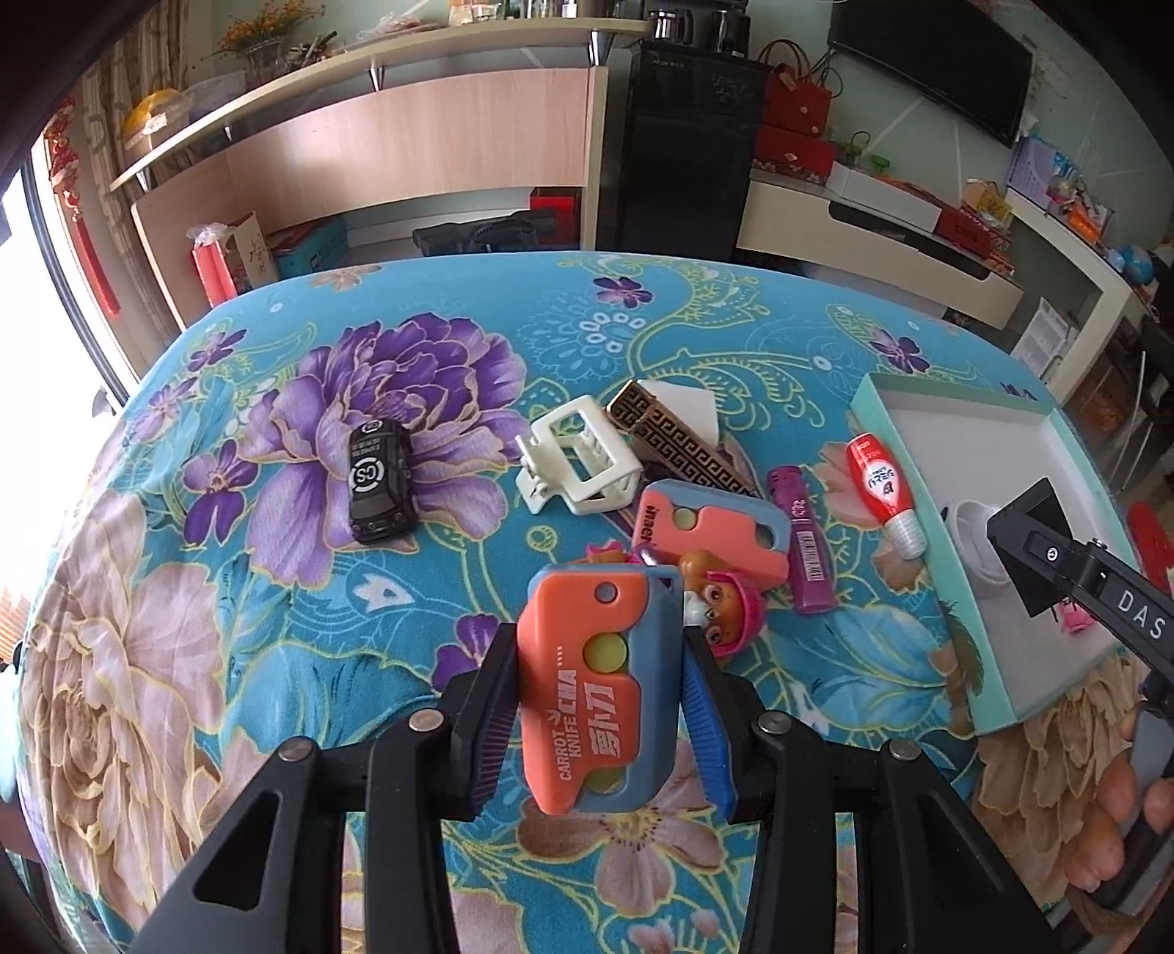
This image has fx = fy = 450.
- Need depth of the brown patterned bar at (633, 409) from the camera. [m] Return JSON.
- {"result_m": 0.197}
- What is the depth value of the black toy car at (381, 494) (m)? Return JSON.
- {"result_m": 0.182}
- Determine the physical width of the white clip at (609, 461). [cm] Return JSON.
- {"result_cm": 5.4}
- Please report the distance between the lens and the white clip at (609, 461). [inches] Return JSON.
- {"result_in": 7.8}
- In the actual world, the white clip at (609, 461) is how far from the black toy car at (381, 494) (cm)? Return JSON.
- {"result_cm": 10.3}
